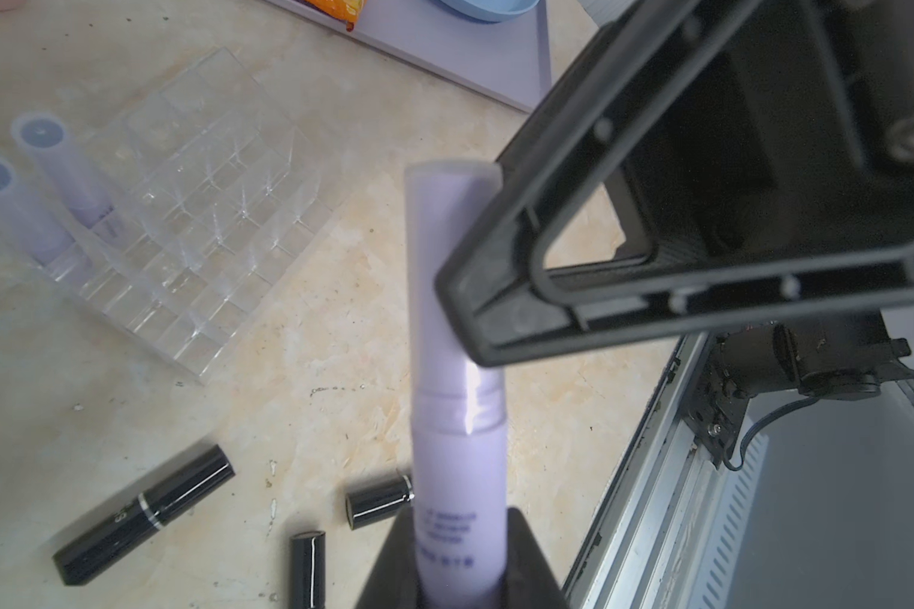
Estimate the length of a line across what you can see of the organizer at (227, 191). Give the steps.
Real span ≈ 17.9 cm
Edge pixels: (103, 315), (268, 97)
Span in pixels = sqrt((268 - 103)^2 + (315 - 97)^2) = 273 px
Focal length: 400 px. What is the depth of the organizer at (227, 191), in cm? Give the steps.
Distance = focal length * real span / span in pixels = 400 * 17.9 / 273 = 26.2 cm
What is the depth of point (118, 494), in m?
0.206
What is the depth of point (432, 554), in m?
0.064
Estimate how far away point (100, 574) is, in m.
0.188
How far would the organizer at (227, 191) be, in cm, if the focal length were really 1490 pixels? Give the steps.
Distance = focal length * real span / span in pixels = 1490 * 17.9 / 273 = 97.7 cm
